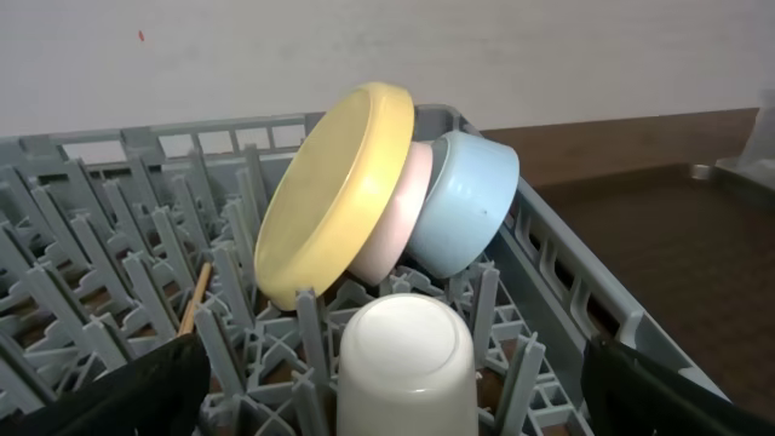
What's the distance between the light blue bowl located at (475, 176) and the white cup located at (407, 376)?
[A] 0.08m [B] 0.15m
B
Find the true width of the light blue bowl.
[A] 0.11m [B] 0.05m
B
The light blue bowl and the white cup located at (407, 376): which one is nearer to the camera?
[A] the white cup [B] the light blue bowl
A
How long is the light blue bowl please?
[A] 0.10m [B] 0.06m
A
